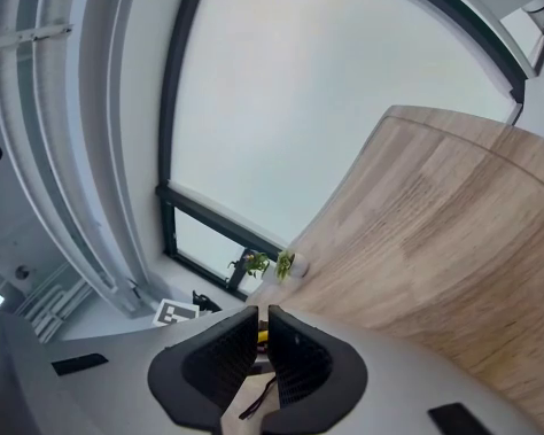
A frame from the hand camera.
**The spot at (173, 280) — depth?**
166 centimeters

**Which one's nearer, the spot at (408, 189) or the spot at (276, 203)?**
the spot at (408, 189)

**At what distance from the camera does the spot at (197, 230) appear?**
144 centimeters

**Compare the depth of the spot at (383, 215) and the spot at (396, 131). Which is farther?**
the spot at (396, 131)

